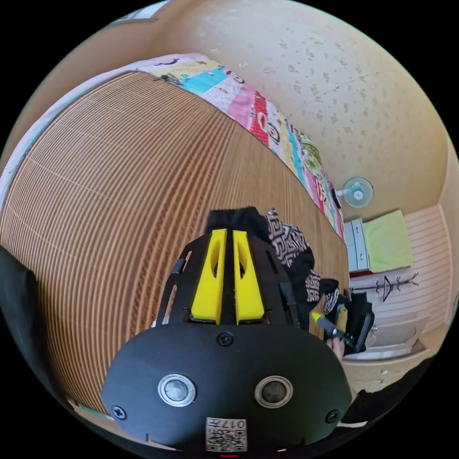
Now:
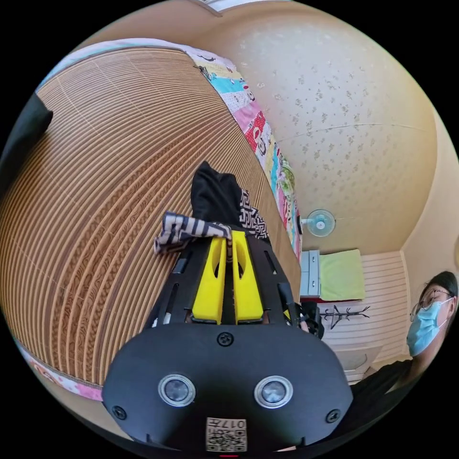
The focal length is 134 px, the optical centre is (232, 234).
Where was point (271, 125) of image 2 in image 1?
[274, 102]
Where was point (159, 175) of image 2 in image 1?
[171, 259]
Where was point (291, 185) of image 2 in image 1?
[318, 161]
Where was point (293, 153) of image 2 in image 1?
[309, 124]
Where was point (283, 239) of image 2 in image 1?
[324, 227]
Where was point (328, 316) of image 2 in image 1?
[380, 288]
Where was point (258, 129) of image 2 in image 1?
[262, 114]
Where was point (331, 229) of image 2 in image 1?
[370, 197]
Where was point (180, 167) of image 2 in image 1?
[189, 232]
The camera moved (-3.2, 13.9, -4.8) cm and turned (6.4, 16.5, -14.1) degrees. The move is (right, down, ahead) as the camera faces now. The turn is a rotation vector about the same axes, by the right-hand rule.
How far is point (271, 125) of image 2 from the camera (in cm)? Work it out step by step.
In image 1: (274, 102)
Lens distortion: too large to triangulate
Depth by eye ≈ 107.4 cm
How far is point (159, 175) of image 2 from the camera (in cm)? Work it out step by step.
In image 1: (171, 259)
Lens distortion: too large to triangulate
Depth by eye ≈ 21.6 cm
